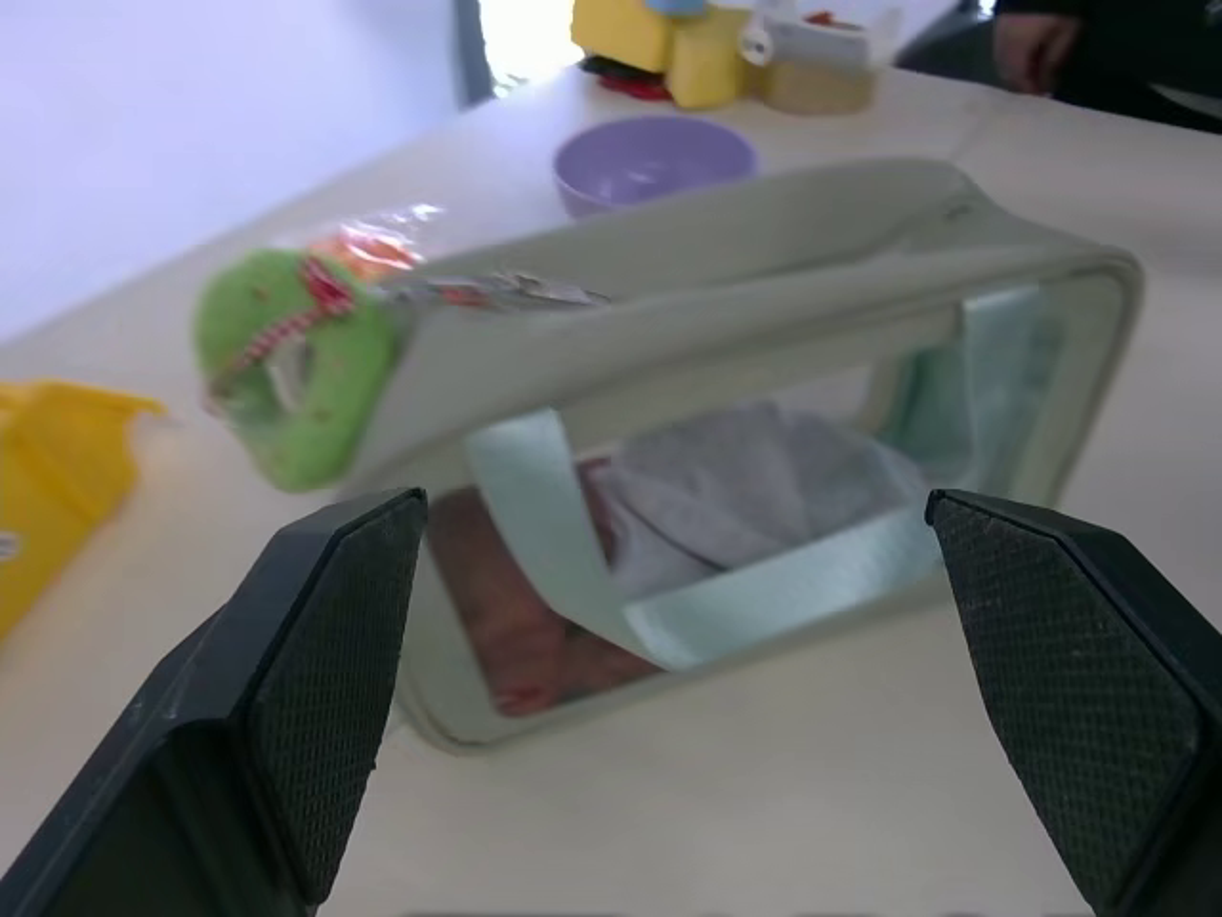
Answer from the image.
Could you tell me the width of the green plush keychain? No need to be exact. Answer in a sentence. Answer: That'd be about 57 mm.
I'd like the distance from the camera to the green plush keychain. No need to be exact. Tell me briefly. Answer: Depth: 214 mm.
